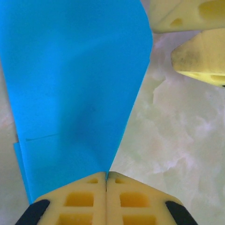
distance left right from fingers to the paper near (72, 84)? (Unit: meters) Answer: 0.022 m to the left to line up with the paper near (72, 84).
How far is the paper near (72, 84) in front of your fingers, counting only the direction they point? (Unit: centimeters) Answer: Estimated 4.0 cm.
